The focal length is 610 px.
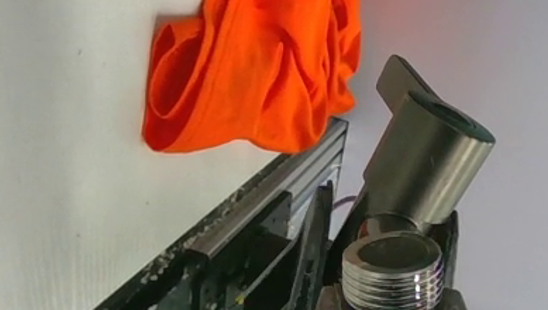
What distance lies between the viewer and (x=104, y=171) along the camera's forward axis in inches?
15.59

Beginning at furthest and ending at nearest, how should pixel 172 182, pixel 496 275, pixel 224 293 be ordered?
pixel 496 275 > pixel 224 293 > pixel 172 182

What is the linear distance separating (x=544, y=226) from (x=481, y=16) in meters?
0.30

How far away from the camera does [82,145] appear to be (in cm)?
36.9

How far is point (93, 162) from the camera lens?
0.38m

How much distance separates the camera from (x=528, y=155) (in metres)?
0.77

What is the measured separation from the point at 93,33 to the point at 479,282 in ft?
2.31

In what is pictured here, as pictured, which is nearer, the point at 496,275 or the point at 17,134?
the point at 17,134

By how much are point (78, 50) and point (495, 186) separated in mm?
620

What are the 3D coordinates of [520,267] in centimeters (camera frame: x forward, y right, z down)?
(83.5, 36.0, 16.3)

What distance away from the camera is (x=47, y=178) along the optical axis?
1.153ft

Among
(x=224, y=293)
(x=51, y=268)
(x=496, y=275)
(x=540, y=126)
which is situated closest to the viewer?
(x=51, y=268)

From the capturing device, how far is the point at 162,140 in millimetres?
418

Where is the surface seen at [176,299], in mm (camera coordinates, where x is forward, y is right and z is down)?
(524, -78, 121)

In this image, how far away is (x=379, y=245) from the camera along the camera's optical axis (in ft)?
0.39

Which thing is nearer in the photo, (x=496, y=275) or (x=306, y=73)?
(x=306, y=73)

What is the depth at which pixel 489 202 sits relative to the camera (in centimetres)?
81.9

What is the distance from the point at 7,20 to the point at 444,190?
0.22 m

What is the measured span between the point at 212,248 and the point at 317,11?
0.734ft

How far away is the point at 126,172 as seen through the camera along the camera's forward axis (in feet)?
1.37

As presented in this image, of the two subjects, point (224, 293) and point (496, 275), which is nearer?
point (224, 293)

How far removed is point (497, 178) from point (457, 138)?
2.269 ft

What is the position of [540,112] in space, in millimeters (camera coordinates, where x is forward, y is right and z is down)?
(744, 342, -58)
